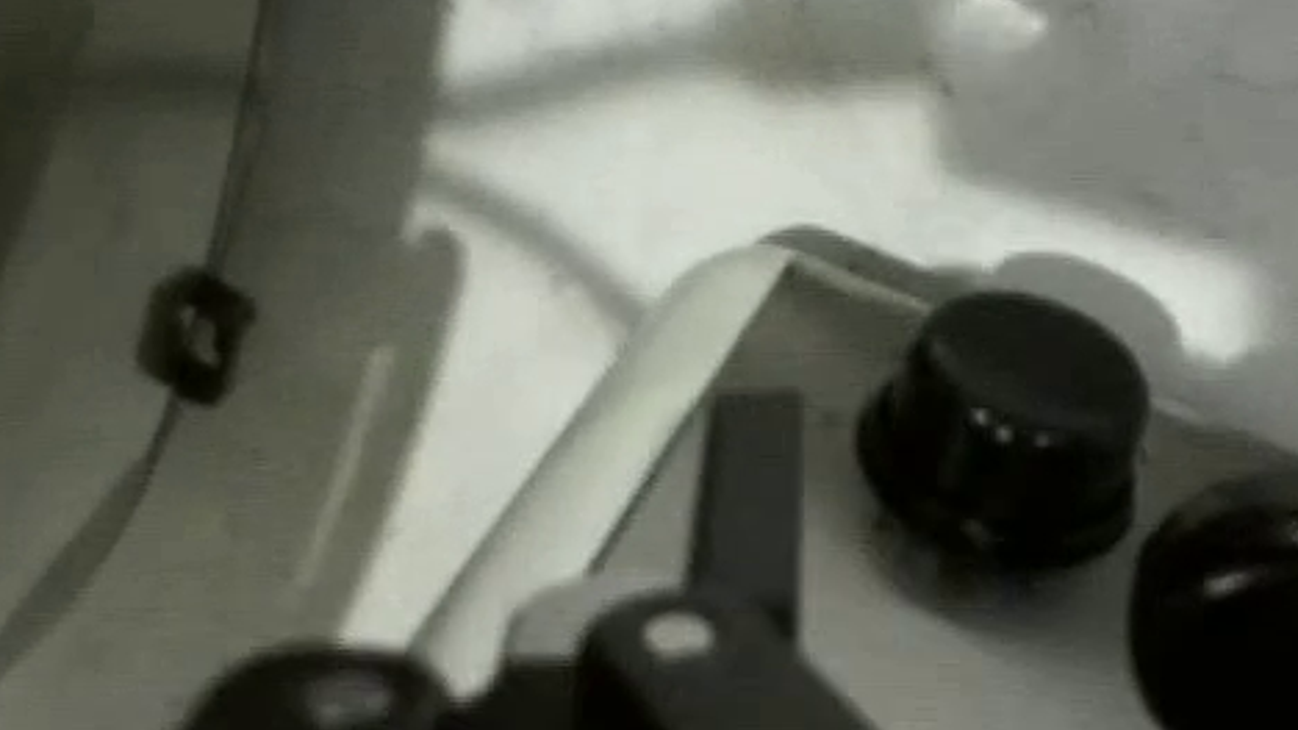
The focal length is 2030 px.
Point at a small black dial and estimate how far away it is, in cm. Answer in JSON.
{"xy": [1002, 420], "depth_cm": 19.5}
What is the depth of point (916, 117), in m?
0.252
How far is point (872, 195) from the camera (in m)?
0.260
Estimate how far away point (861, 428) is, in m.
0.210
